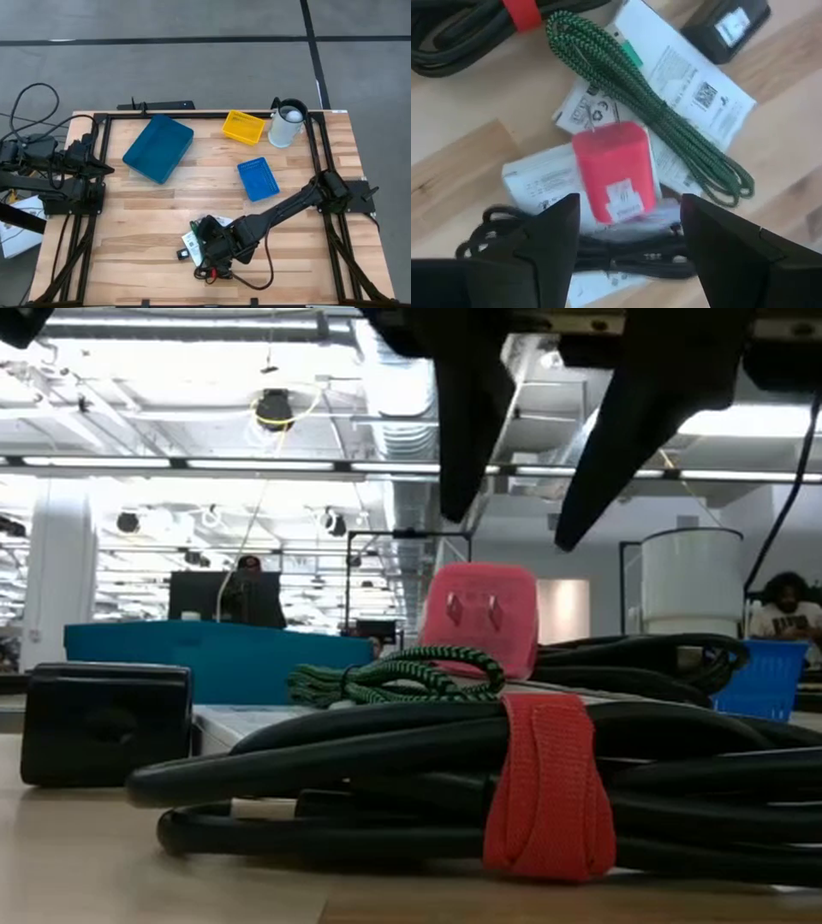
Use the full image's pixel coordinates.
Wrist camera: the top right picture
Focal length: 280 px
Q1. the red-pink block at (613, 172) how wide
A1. About 3.3 cm.

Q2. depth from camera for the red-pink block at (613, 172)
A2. About 12.2 cm.

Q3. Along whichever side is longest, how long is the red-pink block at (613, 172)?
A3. About 4.7 cm.

